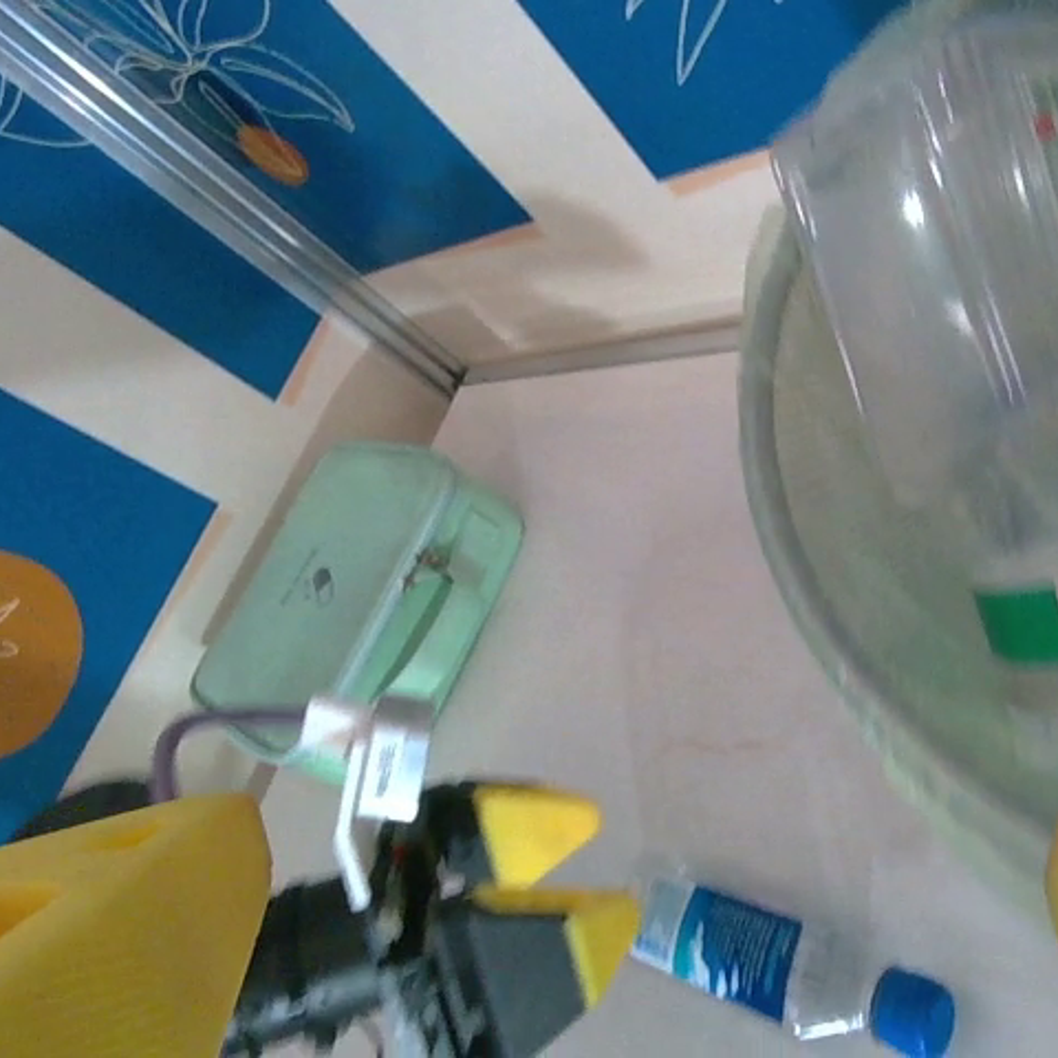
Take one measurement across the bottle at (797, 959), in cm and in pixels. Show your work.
Physical span ≈ 4.1 cm
Edge pixels: (770, 1018), (815, 924)
Span in pixels = √((815 - 770)² + (1018 - 924)²) = 104 px
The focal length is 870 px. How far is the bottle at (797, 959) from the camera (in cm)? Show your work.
Distance = focal length · physical span / span in pixels = 870 · 4.1 / 104 = 34.3 cm
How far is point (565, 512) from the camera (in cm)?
68.0
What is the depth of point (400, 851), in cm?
36.1
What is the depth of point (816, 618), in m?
0.161
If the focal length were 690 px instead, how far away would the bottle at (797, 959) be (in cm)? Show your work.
Distance = focal length · physical span / span in pixels = 690 · 4.1 / 104 = 27.2 cm
